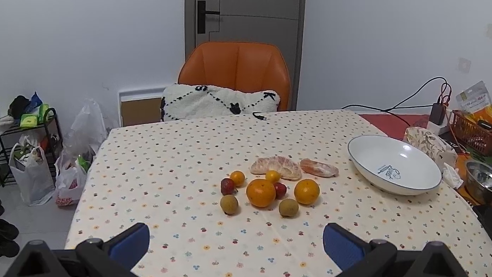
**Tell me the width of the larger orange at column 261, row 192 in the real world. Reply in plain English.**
0.042 m wide.

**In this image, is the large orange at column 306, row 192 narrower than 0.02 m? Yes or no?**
No.

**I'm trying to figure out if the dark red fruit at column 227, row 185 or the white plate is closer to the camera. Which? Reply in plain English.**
The dark red fruit is closest.

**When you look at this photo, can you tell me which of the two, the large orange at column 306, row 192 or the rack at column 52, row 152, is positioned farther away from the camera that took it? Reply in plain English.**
Probably the rack.

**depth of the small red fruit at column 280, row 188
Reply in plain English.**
The camera is 0.396 m from the small red fruit at column 280, row 188.

